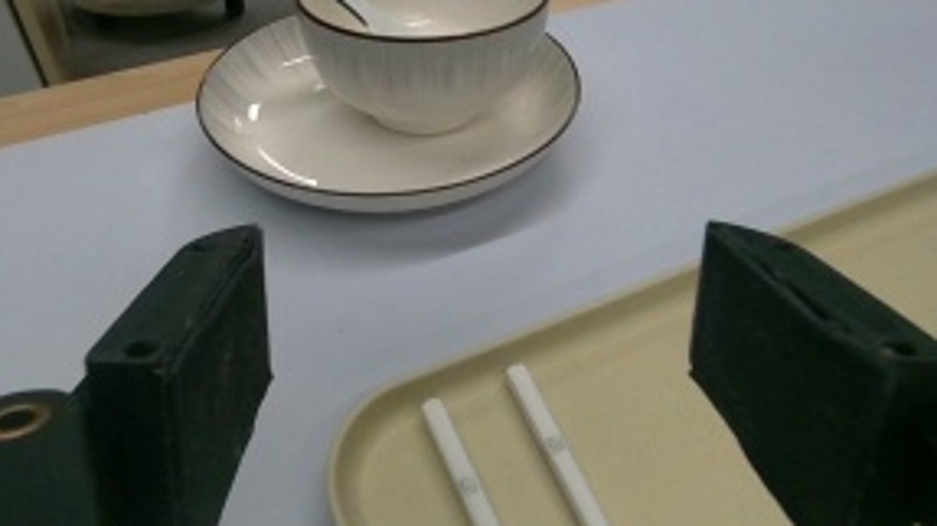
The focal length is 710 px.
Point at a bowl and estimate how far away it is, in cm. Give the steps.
Pixel: (426, 76)
Edge pixels: (305, 37), (543, 37)
Apparent size = 543 - 305 = 238 px
Physical size ≈ 10.2 cm
Distance = focal length × physical size / apparent size = 710 × 10.2 / 238 = 30.4 cm
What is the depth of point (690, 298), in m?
0.262
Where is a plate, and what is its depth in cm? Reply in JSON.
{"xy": [305, 145], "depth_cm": 34.0}
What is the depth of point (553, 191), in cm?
31.9
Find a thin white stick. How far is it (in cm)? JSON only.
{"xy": [569, 475], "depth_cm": 20.7}
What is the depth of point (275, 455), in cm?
22.4
